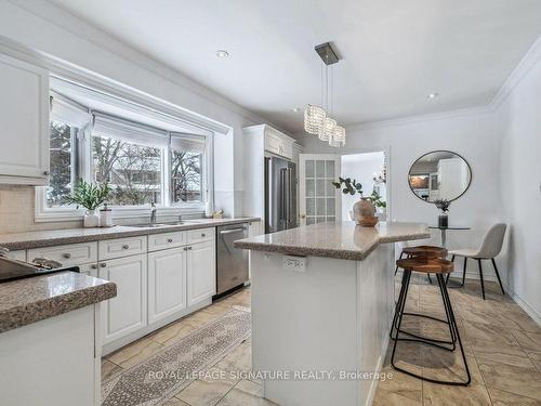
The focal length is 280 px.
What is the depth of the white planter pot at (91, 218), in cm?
236.9
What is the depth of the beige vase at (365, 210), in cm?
241.1
